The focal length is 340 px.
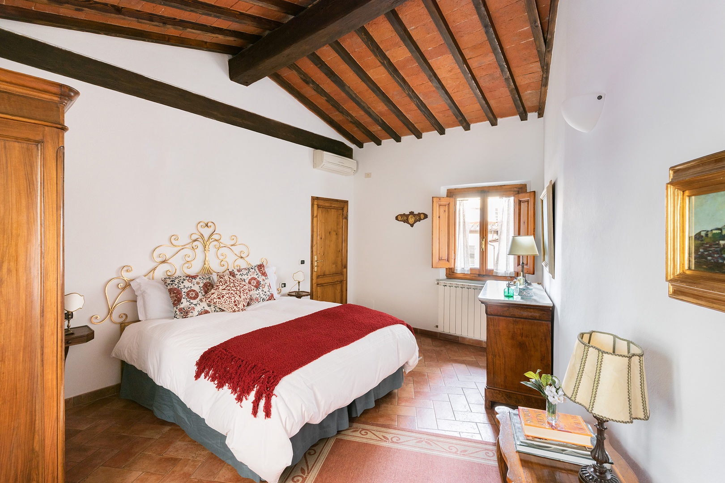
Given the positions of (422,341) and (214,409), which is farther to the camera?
(422,341)

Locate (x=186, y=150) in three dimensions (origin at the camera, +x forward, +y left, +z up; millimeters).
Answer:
(3604, 1881, 975)

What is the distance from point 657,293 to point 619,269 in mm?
306

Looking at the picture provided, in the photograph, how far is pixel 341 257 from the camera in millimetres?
5703

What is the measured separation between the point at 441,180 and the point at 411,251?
46.4 inches

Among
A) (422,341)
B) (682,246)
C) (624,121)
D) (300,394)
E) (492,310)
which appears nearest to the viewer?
(682,246)

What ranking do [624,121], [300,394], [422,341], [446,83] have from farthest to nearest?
1. [422,341]
2. [446,83]
3. [300,394]
4. [624,121]

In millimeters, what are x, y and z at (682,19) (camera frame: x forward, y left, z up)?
(854, -812, 565)

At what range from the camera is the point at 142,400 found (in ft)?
9.37

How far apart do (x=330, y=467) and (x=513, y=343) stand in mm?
1767

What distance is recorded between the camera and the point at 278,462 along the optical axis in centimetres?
182

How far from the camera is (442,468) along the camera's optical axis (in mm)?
2205

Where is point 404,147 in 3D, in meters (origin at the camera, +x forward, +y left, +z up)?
(5.33, -0.67, 1.48)

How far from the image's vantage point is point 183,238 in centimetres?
360

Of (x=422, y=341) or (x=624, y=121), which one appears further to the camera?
(x=422, y=341)

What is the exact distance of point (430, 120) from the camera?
4.64 m

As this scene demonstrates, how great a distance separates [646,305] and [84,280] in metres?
3.78

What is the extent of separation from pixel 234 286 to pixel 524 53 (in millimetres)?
3737

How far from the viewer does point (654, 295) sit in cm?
100

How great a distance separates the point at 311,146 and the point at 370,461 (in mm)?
4149

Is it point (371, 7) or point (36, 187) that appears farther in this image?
point (371, 7)

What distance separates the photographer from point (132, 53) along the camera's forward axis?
3.18 meters

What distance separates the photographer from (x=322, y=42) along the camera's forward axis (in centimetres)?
311
